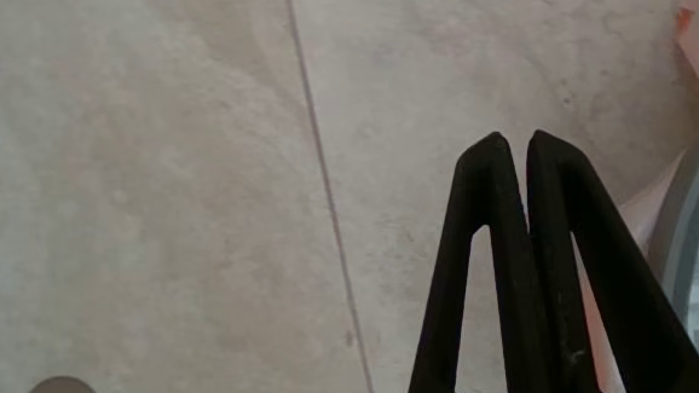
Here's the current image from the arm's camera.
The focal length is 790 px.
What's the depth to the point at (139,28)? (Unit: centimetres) About 61.9cm.
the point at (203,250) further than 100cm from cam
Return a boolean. false
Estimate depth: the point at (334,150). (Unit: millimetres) 587mm or so.
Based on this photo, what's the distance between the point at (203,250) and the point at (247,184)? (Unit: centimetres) Around 5.9cm.
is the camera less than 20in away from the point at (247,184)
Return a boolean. false
